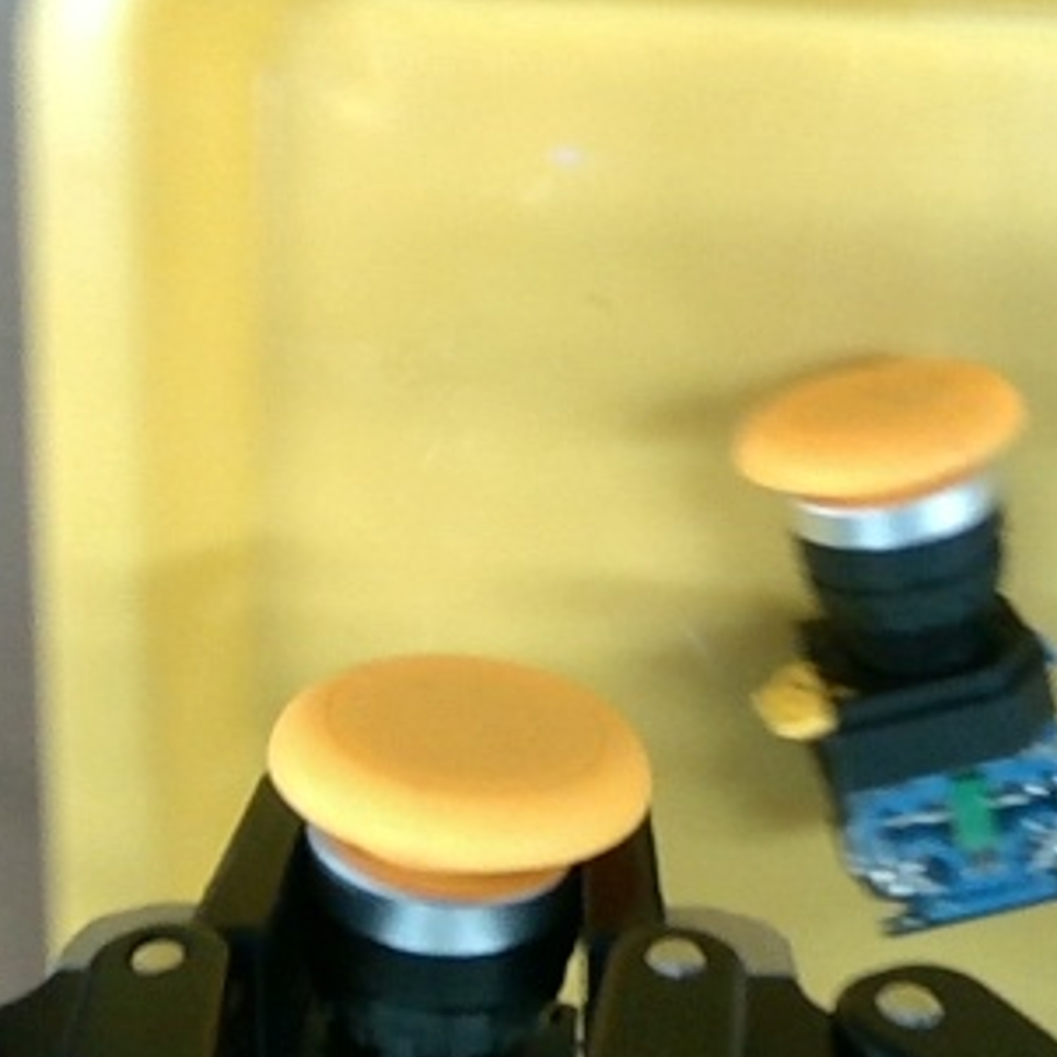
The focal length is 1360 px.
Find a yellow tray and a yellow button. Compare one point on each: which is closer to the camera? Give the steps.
Yellow tray: pixel (488, 127), depth ≈ 20.1 cm
Yellow button: pixel (456, 775), depth ≈ 12.7 cm
Compare the depths: 12.7 < 20.1
Closer: yellow button
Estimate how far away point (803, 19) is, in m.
0.197
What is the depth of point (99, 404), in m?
0.185
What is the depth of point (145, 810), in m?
0.197
